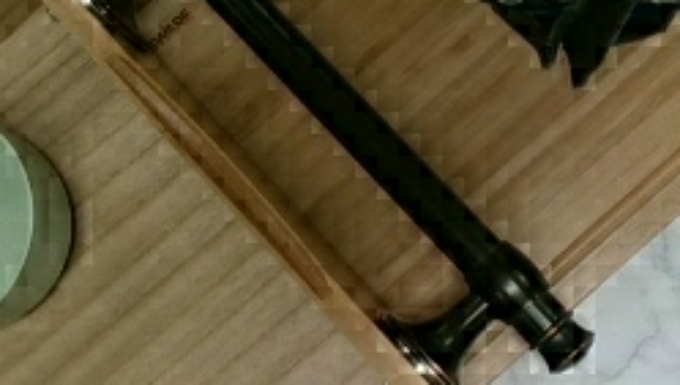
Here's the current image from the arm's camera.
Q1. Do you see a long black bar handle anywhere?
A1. Yes

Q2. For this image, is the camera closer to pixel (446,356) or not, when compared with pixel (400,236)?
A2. Yes

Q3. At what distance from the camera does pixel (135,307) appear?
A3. 440 millimeters

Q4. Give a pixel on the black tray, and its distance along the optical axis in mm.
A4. Not visible

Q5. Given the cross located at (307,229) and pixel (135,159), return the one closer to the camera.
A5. Not in view

